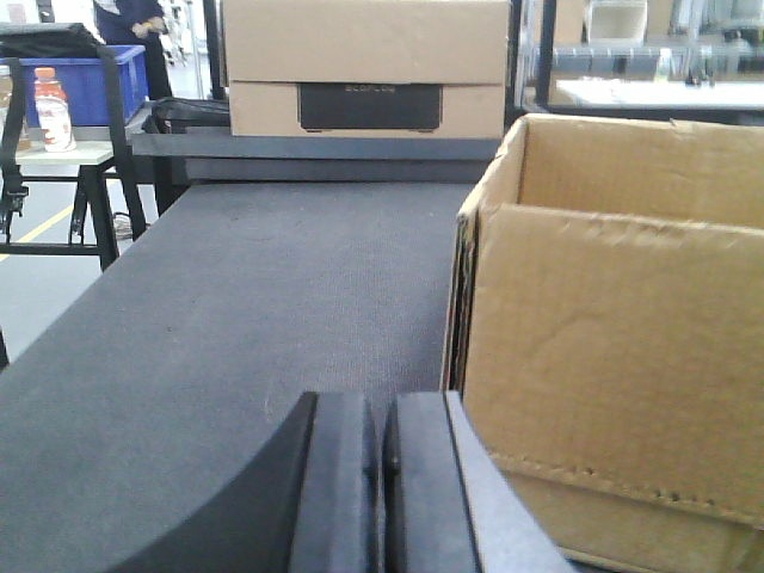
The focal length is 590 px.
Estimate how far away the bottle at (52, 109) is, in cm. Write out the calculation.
True span ≈ 7.2 cm
Edge pixels: (38, 112), (67, 106)
Span in the image = sqrt((67 - 38)^2 + (112 - 106)^2) = 30 px
Depth = focal length * true span / span in the image = 590 * 7.2 / 30 = 141.6 cm
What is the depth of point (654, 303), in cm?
26.1
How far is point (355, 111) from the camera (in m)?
1.077
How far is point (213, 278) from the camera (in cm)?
69.5
